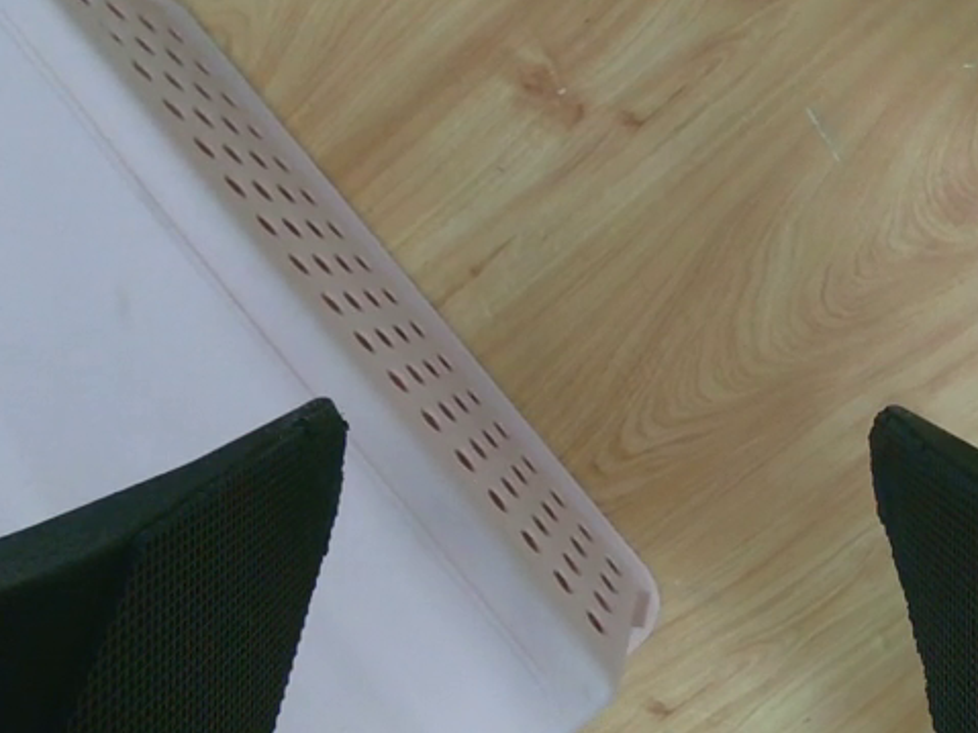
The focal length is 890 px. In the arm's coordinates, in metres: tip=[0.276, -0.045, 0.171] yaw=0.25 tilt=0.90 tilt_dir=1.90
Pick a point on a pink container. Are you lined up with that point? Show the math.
Pink container: pixel (60, 274)
Spot straight below the gripper: (652, 374)
Gap right in the picture ~ -0.156 m
Gap up in the picture ~ 0.027 m
Picture right, in the arm's axes = (cos(yaw), sin(yaw)) = (cos(0.25), sin(0.25)) = (0.969, 0.247)
Picture up, in the arm's axes = (-sin(yaw), cos(yaw)) = (-0.247, 0.969)
Move = gap right * picture right + gap up * picture up = -0.156 * (0.969, 0.247) + 0.027 * (-0.247, 0.969) = (-0.158, -0.012) m
Goal = tip + move = (0.276, -0.045) + (-0.158, -0.012) = (0.118, -0.057) m
Length of the move = sqrt((-0.158)**2 + (-0.012)**2) = 0.158 m
Lined up (within 0.02 m)? 0.158 >= 0.02, so no
